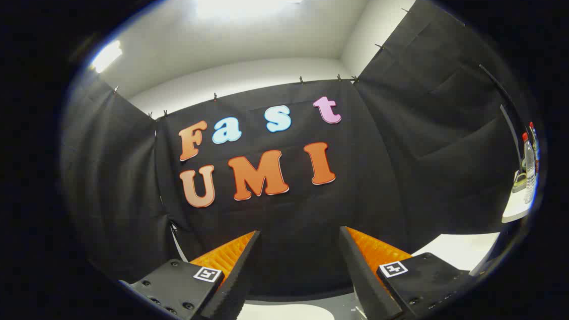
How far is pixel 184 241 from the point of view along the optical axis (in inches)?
46.06

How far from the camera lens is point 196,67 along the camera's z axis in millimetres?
2210

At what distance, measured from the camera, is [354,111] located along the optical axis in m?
1.39

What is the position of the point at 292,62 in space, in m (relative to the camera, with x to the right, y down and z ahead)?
(0.092, -2.024, 2.418)

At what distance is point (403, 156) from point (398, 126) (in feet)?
0.96

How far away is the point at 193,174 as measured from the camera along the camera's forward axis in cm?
127.9

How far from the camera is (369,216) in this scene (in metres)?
1.10

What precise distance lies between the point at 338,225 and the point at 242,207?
0.77m

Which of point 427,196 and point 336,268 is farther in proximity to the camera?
point 336,268

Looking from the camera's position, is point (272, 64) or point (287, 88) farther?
point (272, 64)

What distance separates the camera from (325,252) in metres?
1.09

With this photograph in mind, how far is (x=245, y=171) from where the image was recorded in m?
1.25

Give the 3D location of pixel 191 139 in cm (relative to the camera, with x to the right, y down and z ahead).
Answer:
(-89.6, -22.4, 135.0)

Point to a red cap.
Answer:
(525,137)

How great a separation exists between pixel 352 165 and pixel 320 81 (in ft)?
3.68

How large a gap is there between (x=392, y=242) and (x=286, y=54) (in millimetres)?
3526

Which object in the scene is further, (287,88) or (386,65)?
(287,88)

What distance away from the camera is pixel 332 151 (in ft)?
4.19
